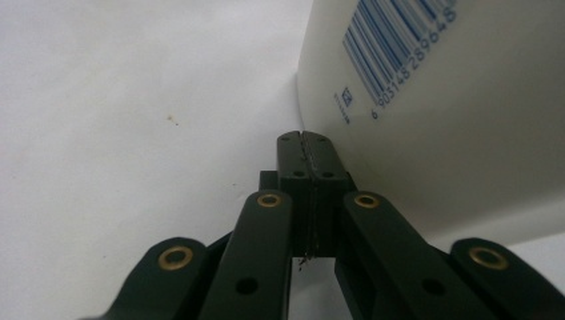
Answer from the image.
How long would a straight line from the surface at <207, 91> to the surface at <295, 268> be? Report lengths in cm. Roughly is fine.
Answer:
~8 cm
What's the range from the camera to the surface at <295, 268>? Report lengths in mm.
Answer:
~101 mm
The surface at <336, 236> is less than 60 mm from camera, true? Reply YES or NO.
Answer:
NO
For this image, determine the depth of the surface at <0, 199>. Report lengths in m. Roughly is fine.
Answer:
~0.10 m
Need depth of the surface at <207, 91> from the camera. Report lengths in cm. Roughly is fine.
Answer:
~13 cm
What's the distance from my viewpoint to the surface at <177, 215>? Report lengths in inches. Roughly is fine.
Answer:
~4 in
